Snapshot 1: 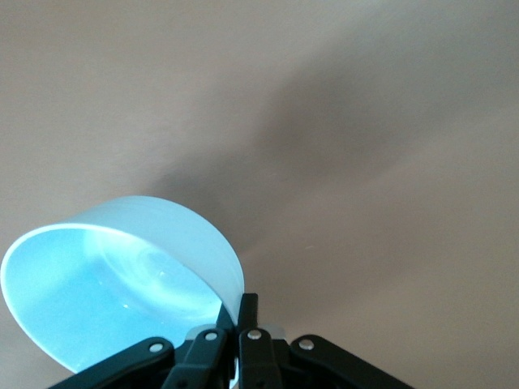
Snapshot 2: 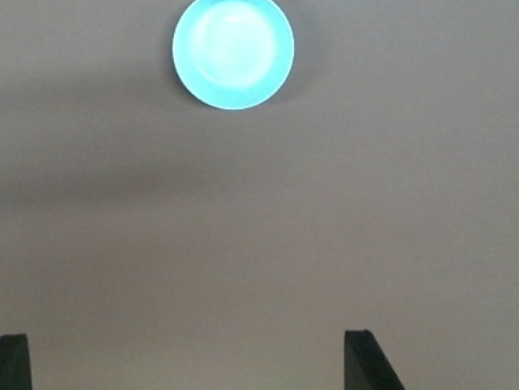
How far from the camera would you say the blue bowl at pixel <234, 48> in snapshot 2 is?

55.5 centimetres.

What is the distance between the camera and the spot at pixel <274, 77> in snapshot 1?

24.6 centimetres.

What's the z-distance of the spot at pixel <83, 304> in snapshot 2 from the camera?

66.1 centimetres.

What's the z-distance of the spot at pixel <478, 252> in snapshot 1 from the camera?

28.1 centimetres.

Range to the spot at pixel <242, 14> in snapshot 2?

54.3 centimetres.

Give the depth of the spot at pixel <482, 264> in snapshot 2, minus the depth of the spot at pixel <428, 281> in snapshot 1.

37.4 centimetres.

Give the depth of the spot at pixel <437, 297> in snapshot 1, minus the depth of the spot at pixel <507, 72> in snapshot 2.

-28.6 centimetres.

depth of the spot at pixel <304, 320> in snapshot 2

68.5 centimetres.

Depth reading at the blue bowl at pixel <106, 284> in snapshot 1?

18.7 centimetres.

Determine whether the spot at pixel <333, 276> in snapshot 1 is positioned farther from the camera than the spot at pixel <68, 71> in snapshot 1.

Yes.

